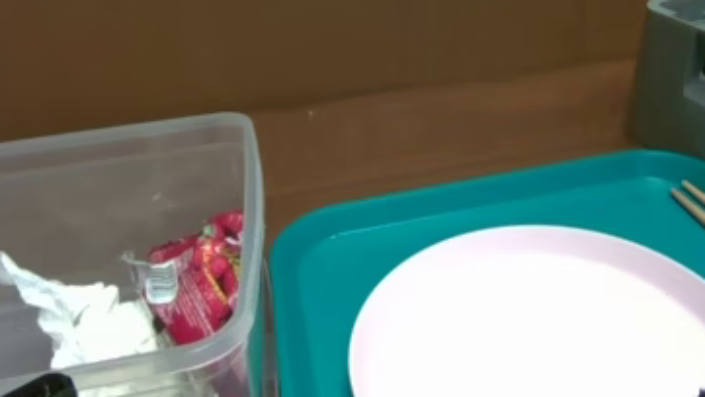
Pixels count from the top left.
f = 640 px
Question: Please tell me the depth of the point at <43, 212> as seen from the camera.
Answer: 35.3 cm

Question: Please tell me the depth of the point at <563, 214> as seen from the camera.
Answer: 40.7 cm

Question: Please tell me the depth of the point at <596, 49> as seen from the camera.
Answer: 62.9 cm

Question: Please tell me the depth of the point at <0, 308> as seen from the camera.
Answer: 38.1 cm

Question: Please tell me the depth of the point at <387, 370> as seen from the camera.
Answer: 29.7 cm

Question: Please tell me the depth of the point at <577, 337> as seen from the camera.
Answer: 30.9 cm

